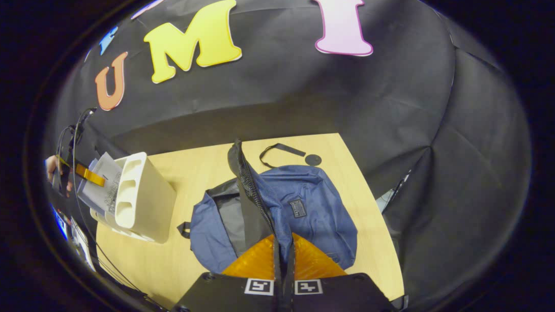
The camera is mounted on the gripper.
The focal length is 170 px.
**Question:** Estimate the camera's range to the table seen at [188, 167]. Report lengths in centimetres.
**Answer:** 59.9

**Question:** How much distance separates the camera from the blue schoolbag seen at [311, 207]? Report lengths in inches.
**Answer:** 15.0

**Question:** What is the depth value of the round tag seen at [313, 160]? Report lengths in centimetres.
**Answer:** 56.9

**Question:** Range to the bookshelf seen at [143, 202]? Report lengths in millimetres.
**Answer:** 303

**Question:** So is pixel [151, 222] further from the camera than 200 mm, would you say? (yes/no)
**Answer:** yes

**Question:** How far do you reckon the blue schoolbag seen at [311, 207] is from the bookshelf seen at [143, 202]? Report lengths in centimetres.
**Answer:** 43.0

